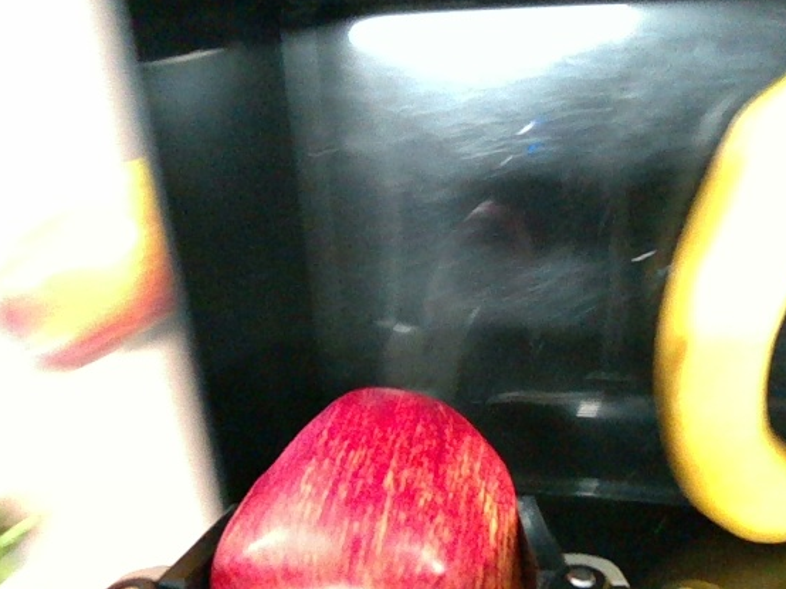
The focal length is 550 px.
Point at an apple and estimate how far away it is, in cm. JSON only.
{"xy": [376, 538], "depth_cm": 10.4}
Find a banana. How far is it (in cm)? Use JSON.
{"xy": [779, 173], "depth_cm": 17.9}
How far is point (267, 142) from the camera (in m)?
0.215
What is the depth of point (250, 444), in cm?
21.2
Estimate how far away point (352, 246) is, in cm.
24.9
